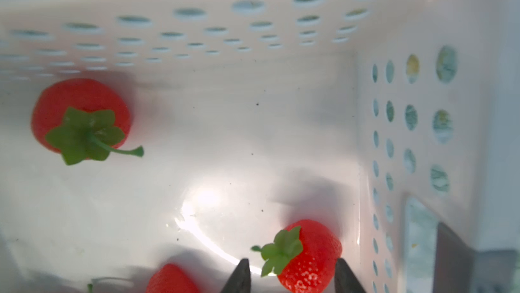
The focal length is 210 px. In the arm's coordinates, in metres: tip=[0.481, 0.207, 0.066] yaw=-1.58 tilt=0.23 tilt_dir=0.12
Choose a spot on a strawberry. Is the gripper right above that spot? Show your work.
Strawberry: pixel (301, 257)
Where the gripper would land: (286, 233)
Error right in the image ≈ 0.008 m
Error up in the image ≈ -0.011 m
Image right, in the arm's axes = (cos(yaw), sin(yaw)) = (cos(-1.58), sin(-1.58)) = (-0.009, -1.000)
Image up, in the arm's axes = (-sin(yaw), cos(yaw)) = (1.000, -0.009)
Move = error right * image right + error up * image up = 0.008 * (-0.009, -1.000) + (-0.011) * (1.000, -0.009) = (-0.011, -0.008) m
Target = tip + move = (0.481, 0.207) + (-0.011, -0.008) = (0.470, 0.199) m
Distance to move = sqrt((-0.011)^2 + (-0.008)^2) = 0.014 m
Lined up (within 0.02 m)? 0.014 < 0.02, so yes
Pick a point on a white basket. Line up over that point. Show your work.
White basket: pixel (256, 125)
Where the gripper would land: (286, 233)
Error right in the image ≈ -0.019 m
Error up in the image ≈ 0.054 m
Image right, in the arm's axes = (cos(yaw), sin(yaw)) = (cos(-1.58), sin(-1.58)) = (-0.009, -1.000)
Image up, in the arm's axes = (-sin(yaw), cos(yaw)) = (1.000, -0.009)
Move = error right * image right + error up * image up = -0.019 * (-0.009, -1.000) + 0.054 * (1.000, -0.009) = (0.054, 0.019) m
Target = tip + move = (0.481, 0.207) + (0.054, 0.019) = (0.535, 0.226) m
Distance to move = sqrt(0.054^2 + 0.019^2) = 0.057 m
Lined up before moving (within 0.02 m)? 0.057 >= 0.02, so no
